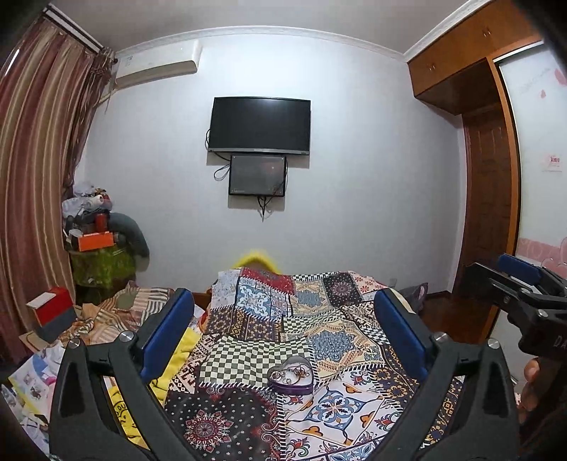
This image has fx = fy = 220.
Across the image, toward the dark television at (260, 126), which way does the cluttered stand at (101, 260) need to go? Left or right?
Right.
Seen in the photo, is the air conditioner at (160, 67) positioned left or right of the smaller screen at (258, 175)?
Left.
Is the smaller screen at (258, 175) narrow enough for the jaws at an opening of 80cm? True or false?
True.
